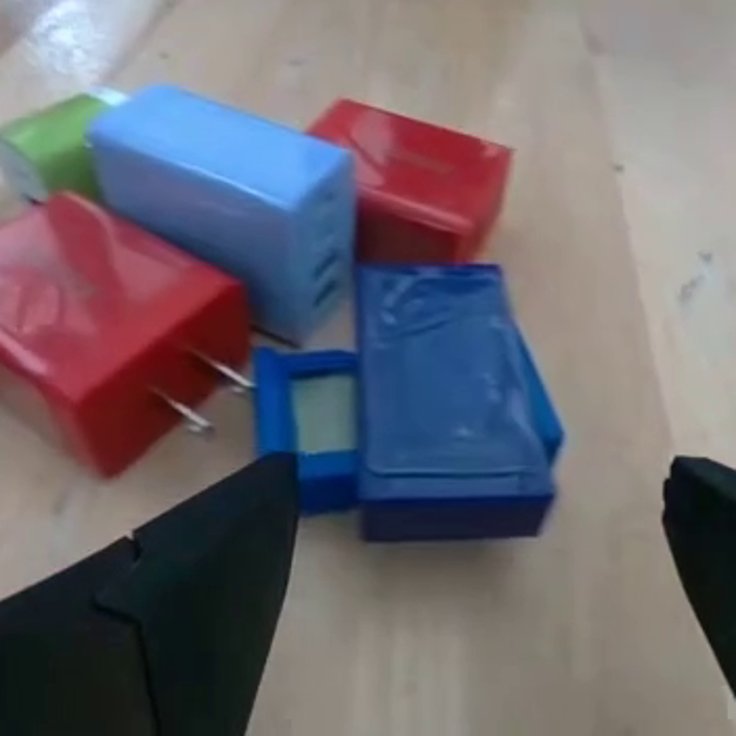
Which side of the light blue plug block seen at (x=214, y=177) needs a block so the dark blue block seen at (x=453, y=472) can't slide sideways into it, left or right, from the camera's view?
right
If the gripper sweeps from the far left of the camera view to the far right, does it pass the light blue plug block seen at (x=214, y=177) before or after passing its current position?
before
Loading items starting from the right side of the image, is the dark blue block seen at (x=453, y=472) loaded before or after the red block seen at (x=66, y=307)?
before
